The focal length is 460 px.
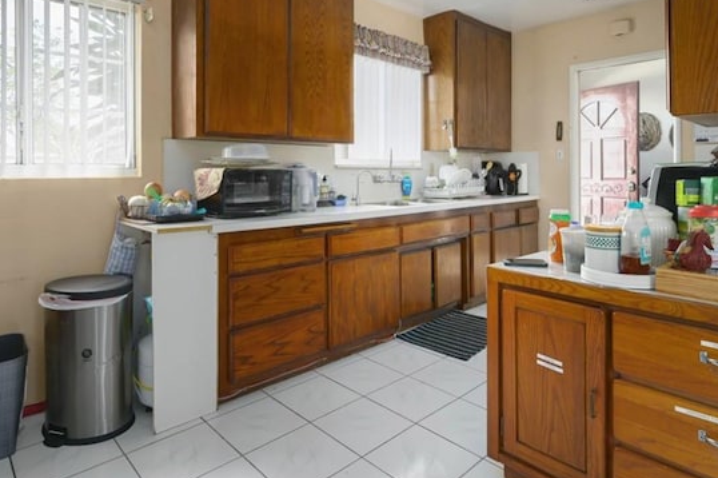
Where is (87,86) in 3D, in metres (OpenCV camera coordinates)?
(-1.39, -0.79, 2.32)

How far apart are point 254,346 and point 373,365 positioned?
2.59 ft

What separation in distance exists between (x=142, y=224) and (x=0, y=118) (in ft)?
2.61

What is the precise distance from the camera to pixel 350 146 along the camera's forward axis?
12.1 feet

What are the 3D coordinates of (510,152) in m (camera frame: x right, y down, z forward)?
(1.62, -0.93, 4.89)

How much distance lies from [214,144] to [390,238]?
1.30 meters

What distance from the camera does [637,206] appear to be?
1.40m

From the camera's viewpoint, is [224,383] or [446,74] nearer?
[224,383]

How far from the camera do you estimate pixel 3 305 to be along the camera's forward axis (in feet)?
7.09

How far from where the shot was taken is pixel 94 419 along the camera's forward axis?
2.05 meters

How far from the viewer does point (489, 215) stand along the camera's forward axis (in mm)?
4108

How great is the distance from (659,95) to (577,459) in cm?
550

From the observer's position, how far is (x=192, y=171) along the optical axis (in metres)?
2.74

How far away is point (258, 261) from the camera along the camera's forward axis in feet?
7.96

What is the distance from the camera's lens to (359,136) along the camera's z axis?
373cm

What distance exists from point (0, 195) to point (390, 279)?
7.30 ft

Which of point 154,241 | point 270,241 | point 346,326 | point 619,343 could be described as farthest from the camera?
point 346,326

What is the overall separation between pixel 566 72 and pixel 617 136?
182 cm

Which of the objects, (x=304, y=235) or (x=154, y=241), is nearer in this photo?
(x=154, y=241)

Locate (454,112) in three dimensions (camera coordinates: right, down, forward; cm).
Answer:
(87, -115, 413)

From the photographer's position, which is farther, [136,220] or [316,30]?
[316,30]

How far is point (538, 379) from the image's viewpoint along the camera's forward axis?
157cm

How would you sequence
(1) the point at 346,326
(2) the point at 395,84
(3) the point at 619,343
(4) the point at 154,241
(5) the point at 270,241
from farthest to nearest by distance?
(2) the point at 395,84 > (1) the point at 346,326 > (5) the point at 270,241 > (4) the point at 154,241 > (3) the point at 619,343
